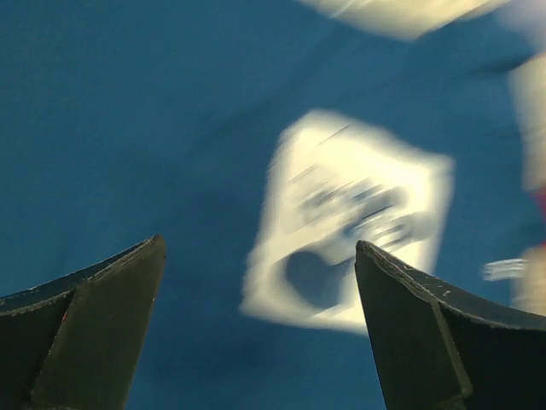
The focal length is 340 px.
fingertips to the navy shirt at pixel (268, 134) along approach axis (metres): 0.14
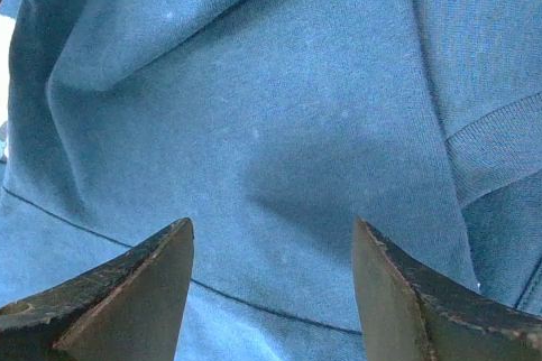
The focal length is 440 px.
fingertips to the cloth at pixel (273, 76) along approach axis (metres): 0.04
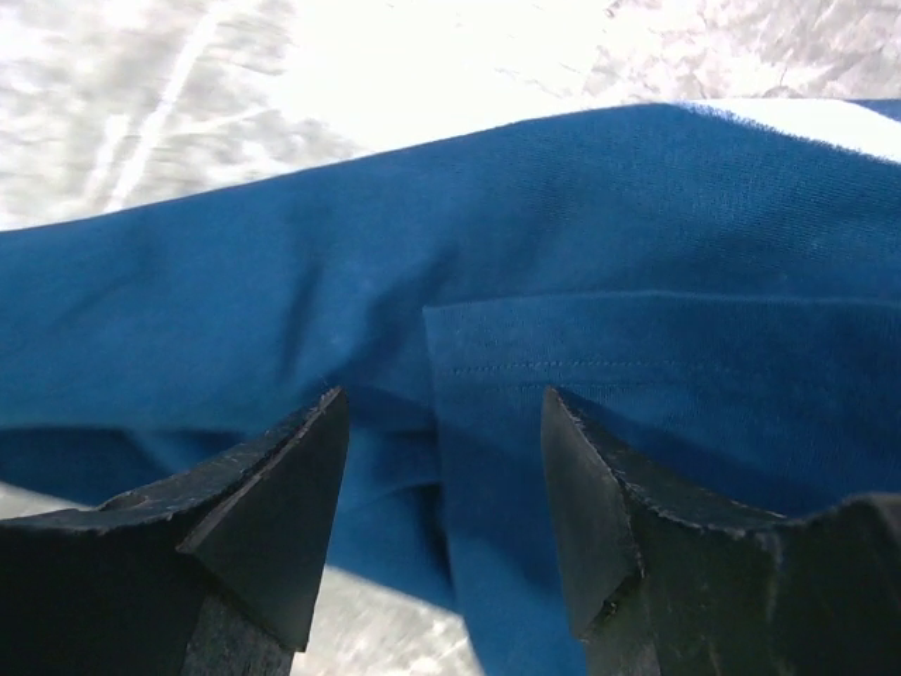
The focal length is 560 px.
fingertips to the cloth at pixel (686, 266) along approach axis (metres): 0.02
